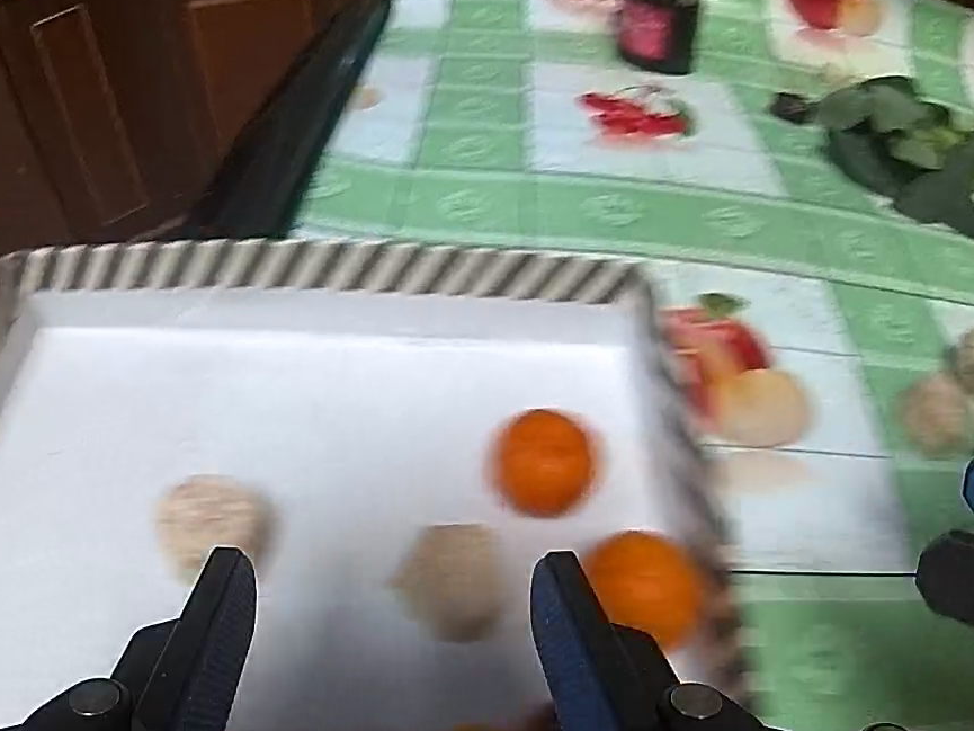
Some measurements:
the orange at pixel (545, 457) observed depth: 18.5cm
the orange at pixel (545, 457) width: 2.8cm
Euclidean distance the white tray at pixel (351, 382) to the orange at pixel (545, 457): 7.3cm
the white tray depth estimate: 22.8cm
